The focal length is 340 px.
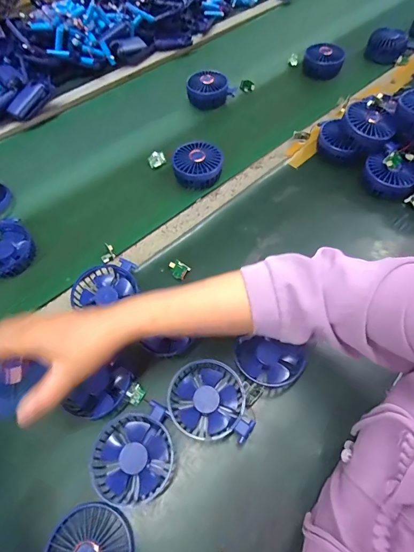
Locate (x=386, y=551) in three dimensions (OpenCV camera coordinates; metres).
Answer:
(0.110, 0.169, 0.210)

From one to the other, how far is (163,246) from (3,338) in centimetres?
27.7

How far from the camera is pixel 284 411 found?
43.6 centimetres

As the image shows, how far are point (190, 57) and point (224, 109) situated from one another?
0.690 ft

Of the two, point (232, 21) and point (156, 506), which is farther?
point (232, 21)

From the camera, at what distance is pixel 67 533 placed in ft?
1.154

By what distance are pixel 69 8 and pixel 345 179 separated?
682 millimetres

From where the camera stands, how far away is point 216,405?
40.3 cm

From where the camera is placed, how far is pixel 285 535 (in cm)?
35.2

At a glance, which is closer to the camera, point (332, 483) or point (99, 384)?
point (332, 483)

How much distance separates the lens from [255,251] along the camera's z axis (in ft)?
1.781

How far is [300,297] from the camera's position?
336 mm

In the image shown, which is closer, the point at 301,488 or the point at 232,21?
the point at 301,488

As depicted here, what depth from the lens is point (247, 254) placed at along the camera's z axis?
542mm

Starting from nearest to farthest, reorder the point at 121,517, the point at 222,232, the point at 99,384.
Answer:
the point at 121,517 → the point at 99,384 → the point at 222,232

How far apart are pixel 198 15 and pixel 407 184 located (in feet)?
2.246

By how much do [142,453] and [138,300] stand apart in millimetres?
178

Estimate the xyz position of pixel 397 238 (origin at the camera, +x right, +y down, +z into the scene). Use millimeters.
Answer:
(309, -61, 554)

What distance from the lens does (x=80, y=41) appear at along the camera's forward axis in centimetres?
74.3

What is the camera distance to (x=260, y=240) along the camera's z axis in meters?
0.544

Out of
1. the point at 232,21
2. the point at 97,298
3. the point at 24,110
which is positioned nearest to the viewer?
the point at 97,298

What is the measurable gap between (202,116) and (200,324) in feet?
1.800

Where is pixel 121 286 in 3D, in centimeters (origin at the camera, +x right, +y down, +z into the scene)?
(-12.3, 1.5, 49.2)
